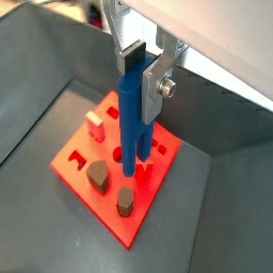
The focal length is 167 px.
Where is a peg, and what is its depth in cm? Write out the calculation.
Position in the image: (98, 175)
Edges: (87, 177), (108, 177)
Apparent size = 108 - 87 = 21 px
True size ≈ 4.0 cm
Distance = focal length × true size / apparent size = 167 × 4.0 / 21 = 31.8 cm
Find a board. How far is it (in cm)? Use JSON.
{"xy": [79, 176], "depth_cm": 37.8}
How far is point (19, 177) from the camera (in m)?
0.423
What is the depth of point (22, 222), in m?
0.380
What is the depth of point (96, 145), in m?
0.414
